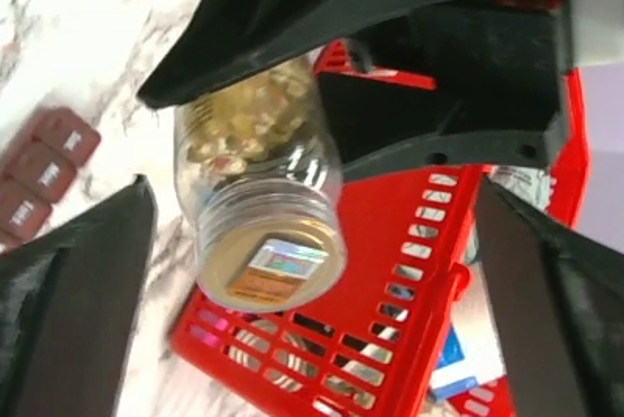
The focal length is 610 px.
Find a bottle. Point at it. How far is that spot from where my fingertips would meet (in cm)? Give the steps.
Where the fingertips would meet: pixel (311, 201), depth ≈ 14.9 cm
Bottle: pixel (258, 178), depth ≈ 16.2 cm
Ahead = object depth − fingertip depth = 16.2 − 14.9 = 1.3 cm
Right of the fingertips ≈ -1.5 cm
Down from the fingertips ≈ -0.4 cm
Straight-line distance = √(ahead² + right² + down²) = √(1.3² + (-1.5)² + (-0.4)²) = 2.0 cm
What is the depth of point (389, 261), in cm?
46.2
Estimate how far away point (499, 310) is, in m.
0.129
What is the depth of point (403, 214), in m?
0.483
